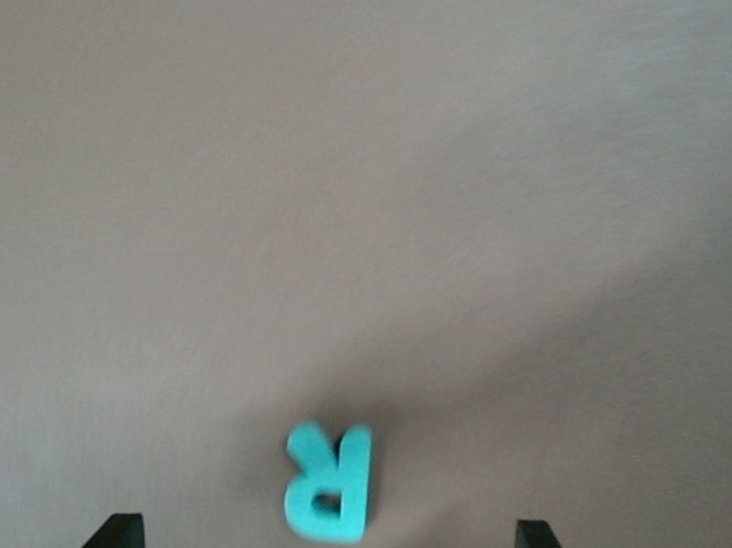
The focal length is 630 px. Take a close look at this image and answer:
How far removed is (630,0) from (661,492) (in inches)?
6.01

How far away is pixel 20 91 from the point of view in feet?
0.669

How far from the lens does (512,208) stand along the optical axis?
0.644ft

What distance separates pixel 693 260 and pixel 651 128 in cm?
4.3

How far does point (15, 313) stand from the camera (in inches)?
7.96

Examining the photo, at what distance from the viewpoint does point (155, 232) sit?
0.659ft

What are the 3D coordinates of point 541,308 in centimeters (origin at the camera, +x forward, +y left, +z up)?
(19.5, -5.5, -1.1)

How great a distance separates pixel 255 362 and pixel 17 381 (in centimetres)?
7.9

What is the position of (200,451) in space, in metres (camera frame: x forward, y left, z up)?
(0.198, 0.053, -0.057)

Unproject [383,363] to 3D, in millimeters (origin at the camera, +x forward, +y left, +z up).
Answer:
(197, -6, -29)

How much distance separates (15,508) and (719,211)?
0.244 metres

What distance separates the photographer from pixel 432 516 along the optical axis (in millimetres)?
195

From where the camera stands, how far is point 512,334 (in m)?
0.195

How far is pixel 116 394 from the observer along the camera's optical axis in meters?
0.200

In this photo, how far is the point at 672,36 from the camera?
0.195 m

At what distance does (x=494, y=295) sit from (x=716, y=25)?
0.350 ft

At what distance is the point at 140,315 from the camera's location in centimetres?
20.0
